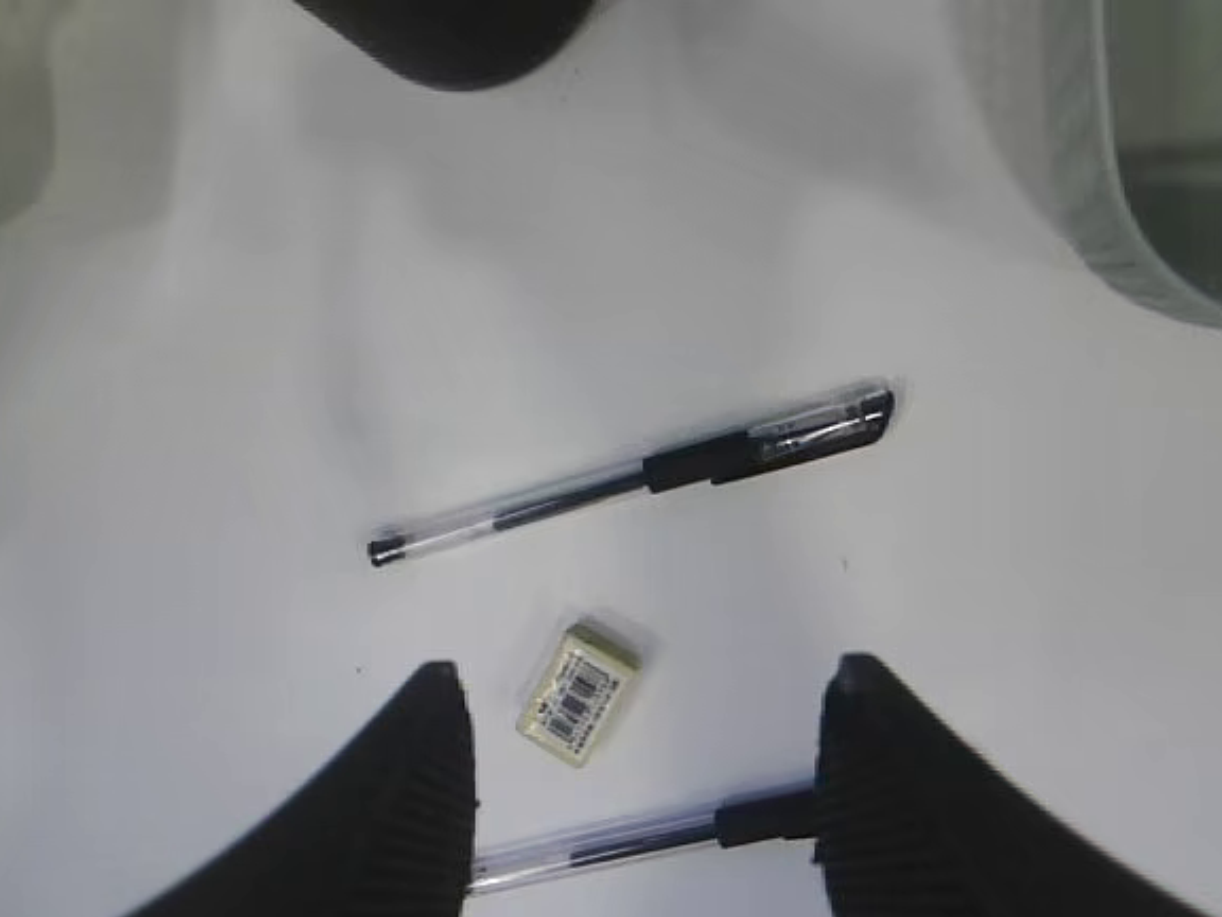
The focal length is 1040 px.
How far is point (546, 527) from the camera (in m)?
0.292
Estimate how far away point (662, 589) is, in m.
0.288
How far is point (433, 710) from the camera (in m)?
0.102
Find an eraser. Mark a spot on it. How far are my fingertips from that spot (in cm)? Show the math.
Where the fingertips would meet: pixel (637, 686), depth ≈ 12.1 cm
Eraser: pixel (582, 690), depth ≈ 28.3 cm
Ahead = object depth - fingertip depth = 28.3 - 12.1 = 16.2 cm
Right of the fingertips ≈ -1.6 cm
Down from the fingertips ≈ 3.5 cm
Distance = sqrt(ahead^2 + right^2 + down^2) = sqrt(16.2^2 + (-1.6)^2 + 3.5^2) = 16.7 cm
